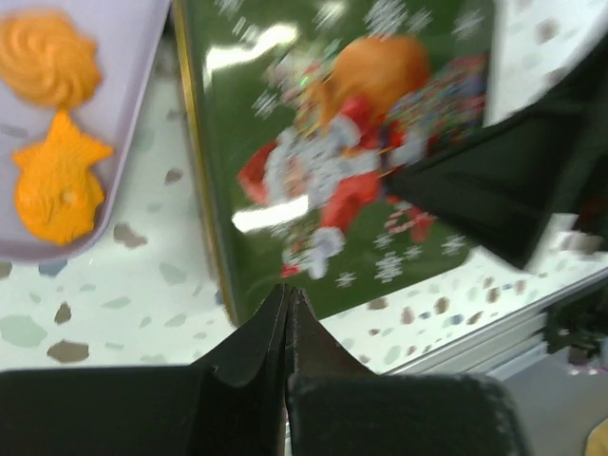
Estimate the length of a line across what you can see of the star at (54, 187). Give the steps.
Actual span ~ 5.2 cm
Endpoints: (25, 226), (94, 138)
Span in the image = sqrt((94 - 25)**2 + (226 - 138)**2) = 112 px
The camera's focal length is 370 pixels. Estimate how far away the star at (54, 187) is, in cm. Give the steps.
Depth = focal length * actual span / span in the image = 370 * 5.2 / 112 = 17.2 cm
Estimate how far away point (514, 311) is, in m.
0.41
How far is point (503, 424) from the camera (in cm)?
3.0
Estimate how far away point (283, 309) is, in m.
0.11
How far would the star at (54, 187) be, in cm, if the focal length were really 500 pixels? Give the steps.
Depth = focal length * actual span / span in the image = 500 * 5.2 / 112 = 23.2 cm
